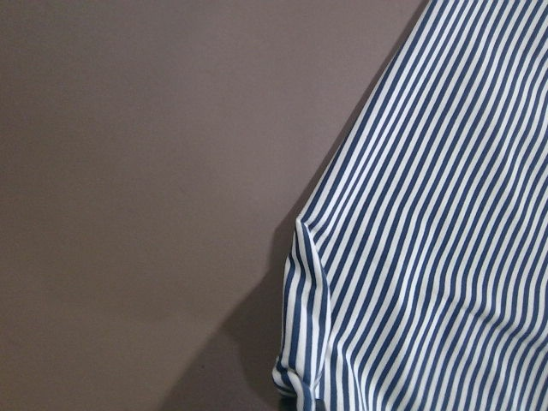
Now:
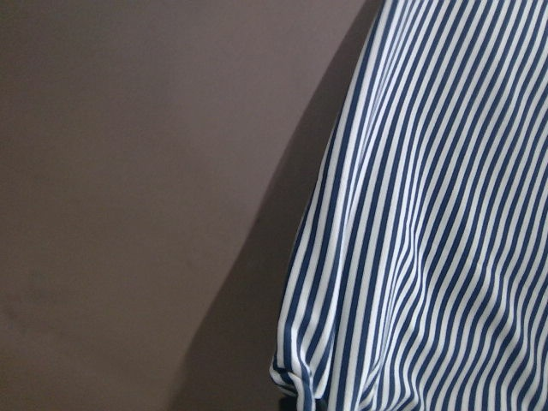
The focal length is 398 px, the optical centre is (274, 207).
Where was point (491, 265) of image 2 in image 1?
[443, 401]
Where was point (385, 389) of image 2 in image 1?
out of view
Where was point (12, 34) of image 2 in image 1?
out of view
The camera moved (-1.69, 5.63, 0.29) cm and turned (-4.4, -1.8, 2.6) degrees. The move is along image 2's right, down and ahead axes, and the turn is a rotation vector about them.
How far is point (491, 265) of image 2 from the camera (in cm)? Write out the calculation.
Match in image 1: (443, 401)
Lens distortion: small
With the camera's turn undone = (443, 401) rotated by (4.4, 1.8, -2.6) degrees = (460, 359)
Disparity in y = 359 - 265 = 94 px
Pixels from centre = 359 - 207 = 152 px
Depth = (focal length * move down - pixels from centre * move ahead) / disparity = (398 * 5.63 - 152 * 0.29) / 94 = (2240.74 - 44.08) / 94 = 2196.66 / 94 = 23.4 cm
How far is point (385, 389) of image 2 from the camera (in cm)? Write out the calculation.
Match in image 1: out of view, so can't triangulate
Depth by eye: about 20.6 cm
